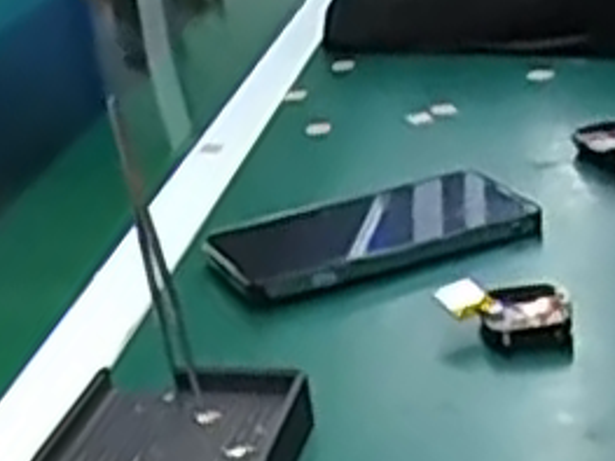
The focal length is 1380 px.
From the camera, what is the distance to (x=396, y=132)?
0.869m

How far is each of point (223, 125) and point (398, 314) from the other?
29.9 cm

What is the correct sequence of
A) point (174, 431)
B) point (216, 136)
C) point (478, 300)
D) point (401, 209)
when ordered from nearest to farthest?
point (174, 431) → point (478, 300) → point (401, 209) → point (216, 136)

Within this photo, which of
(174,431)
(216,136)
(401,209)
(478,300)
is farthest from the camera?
(216,136)

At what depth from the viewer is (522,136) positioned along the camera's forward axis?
2.743 feet

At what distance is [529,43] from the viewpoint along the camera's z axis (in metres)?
0.991

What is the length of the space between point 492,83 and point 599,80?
74 mm

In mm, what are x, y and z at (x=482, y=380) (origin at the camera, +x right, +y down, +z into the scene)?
(74, 63, 581)

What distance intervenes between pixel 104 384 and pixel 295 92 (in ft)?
1.383

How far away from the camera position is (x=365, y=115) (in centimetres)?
89.7

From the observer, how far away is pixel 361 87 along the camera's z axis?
0.965 m

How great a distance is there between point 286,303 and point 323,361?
52 mm

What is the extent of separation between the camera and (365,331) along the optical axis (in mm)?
628

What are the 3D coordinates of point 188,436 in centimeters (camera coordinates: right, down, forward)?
(-4.5, 7.8, 52.8)

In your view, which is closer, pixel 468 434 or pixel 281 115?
pixel 468 434

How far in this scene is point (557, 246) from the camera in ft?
2.220

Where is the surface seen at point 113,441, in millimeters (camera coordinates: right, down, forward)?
(-74, 80, 527)

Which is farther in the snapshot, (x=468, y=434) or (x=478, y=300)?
(x=478, y=300)

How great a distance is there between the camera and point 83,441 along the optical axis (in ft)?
1.728

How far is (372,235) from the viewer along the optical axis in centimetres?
73.4

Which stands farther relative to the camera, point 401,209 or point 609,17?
point 609,17

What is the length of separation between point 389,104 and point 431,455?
1.406 feet

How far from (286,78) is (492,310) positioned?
1.351 feet
